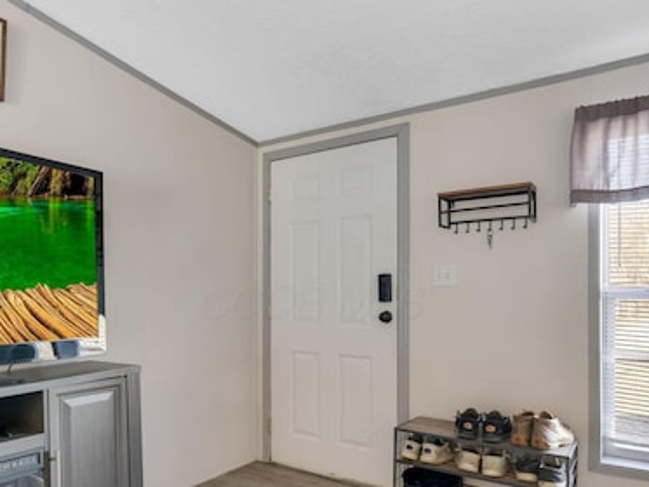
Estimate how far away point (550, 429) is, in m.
2.229
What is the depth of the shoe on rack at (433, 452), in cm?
252.1
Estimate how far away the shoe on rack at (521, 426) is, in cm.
228.3
